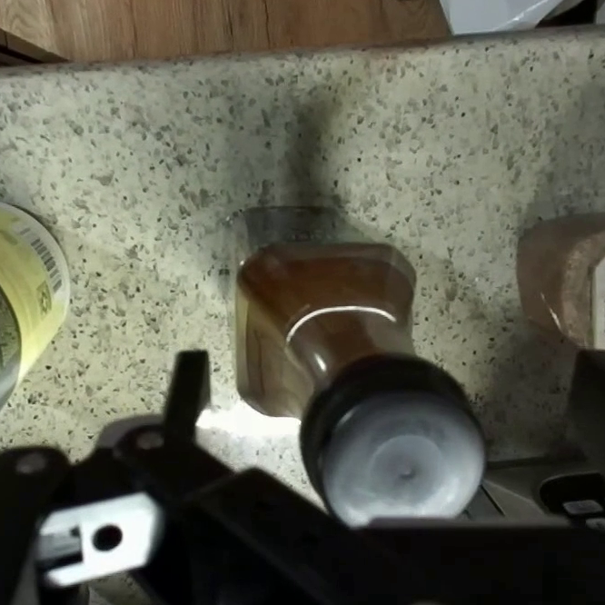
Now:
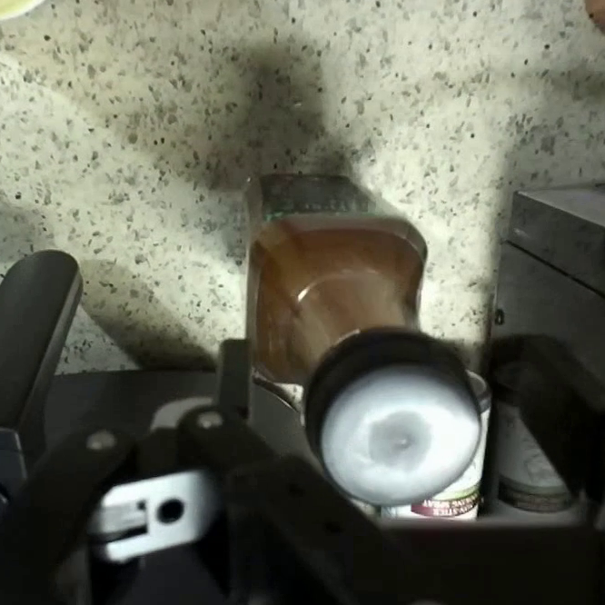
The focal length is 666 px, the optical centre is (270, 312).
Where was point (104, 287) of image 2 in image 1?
hidden
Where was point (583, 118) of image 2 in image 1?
[529, 393]
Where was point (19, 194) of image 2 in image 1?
hidden
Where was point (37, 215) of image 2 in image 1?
hidden
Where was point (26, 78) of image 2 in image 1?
[31, 401]
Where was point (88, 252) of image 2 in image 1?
hidden
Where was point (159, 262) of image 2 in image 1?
hidden
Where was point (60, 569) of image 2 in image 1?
on the gripper
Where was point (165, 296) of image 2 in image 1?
hidden
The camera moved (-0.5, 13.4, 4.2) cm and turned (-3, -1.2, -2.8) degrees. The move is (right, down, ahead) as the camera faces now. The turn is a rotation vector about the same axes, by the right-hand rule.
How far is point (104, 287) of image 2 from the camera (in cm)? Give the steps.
In image 1: hidden, so can't triangulate
Estimated depth ≈ 35.4 cm
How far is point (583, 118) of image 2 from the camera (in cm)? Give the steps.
In image 1: (529, 393)
Lens distortion: small
With the camera's turn undone = (529, 393) rotated by (3, 1.2, 2.8) degrees = (540, 371)
Parallax in y = 371 - 118 = 253 px
Pixels from centre = 371 - 312 = 59 px
Depth = (focal length * move down - pixels from centre * move ahead) / parallax = (666 * 13.4 - 59 * 4.2) / 253 = (8924.4 - 247.8) / 253 = 8676.6 / 253 = 34.3 cm
